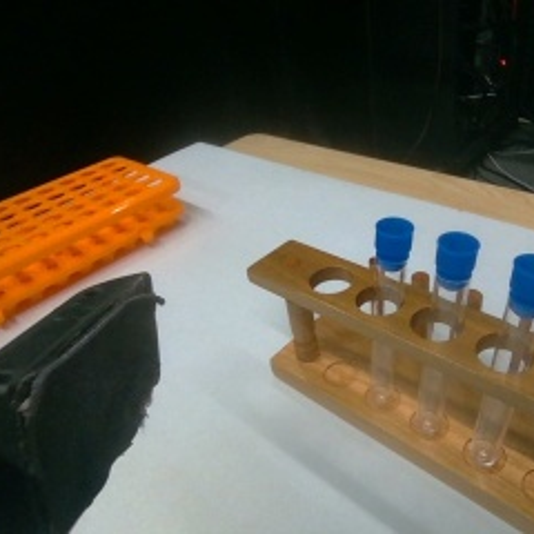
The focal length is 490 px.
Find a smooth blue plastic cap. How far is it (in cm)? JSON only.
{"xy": [459, 245], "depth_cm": 18.4}
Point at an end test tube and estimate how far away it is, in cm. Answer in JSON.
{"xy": [392, 228], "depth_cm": 20.0}
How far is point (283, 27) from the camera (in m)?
1.630
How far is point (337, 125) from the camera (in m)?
1.750
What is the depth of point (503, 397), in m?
0.180
